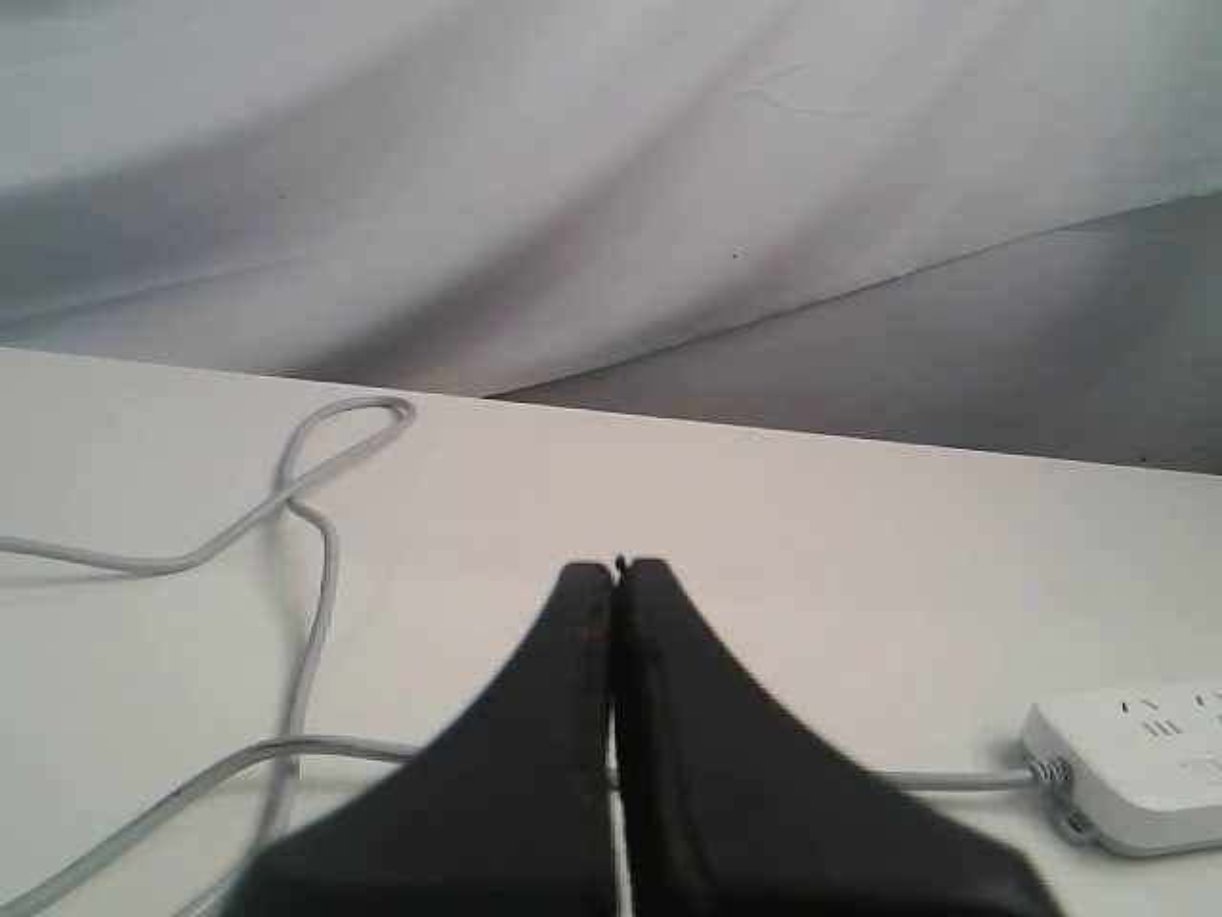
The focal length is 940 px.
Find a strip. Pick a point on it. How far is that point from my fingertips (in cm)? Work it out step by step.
Where the fingertips would meet: at (620, 666), depth ≈ 12.0 cm
Strip: at (1144, 767), depth ≈ 38.9 cm
Forward = object depth − fingertip depth = 38.9 − 12.0 = 26.9 cm
Right of the fingertips ≈ 21.8 cm
Down from the fingertips ≈ 11.2 cm
Straight-line distance = √(forward² + right² + down²) = √(26.9² + 21.8² + 11.2²) = 36.4 cm
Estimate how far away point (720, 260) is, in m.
0.958
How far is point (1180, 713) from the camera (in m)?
0.425
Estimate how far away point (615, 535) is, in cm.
57.3
